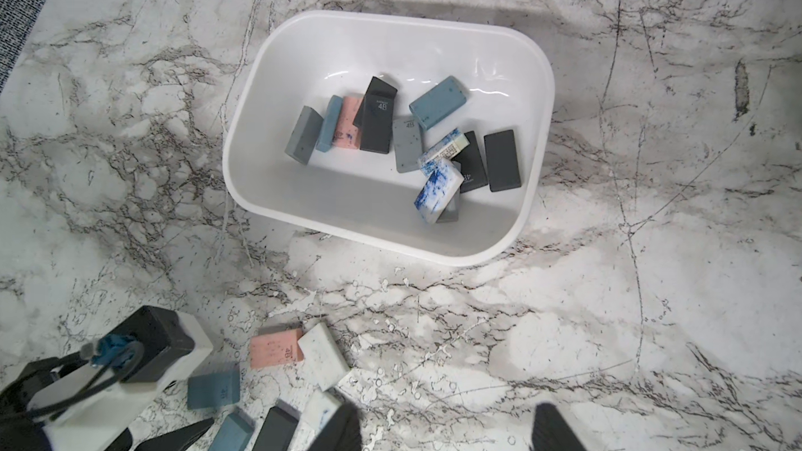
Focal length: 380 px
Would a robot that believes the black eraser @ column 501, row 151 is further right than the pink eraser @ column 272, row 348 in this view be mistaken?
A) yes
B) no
B) no
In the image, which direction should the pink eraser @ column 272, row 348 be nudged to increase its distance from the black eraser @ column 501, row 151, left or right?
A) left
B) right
A) left
